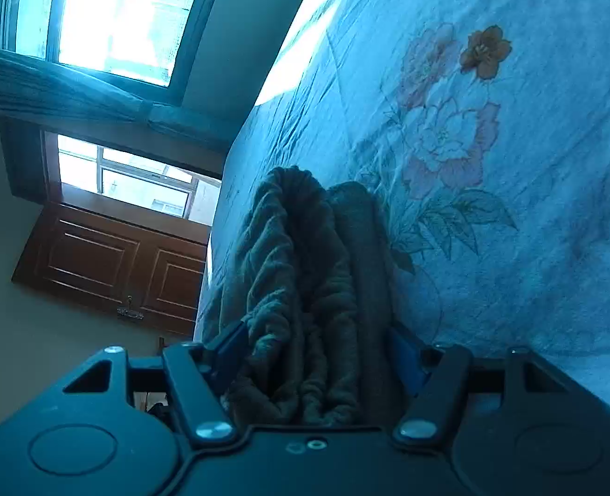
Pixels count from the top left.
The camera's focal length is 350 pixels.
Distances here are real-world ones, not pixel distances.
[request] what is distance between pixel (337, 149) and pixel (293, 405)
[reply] about 20.6 cm
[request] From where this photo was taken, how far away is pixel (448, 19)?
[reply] about 15.0 cm
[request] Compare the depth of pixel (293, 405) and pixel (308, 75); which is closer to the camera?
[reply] pixel (293, 405)
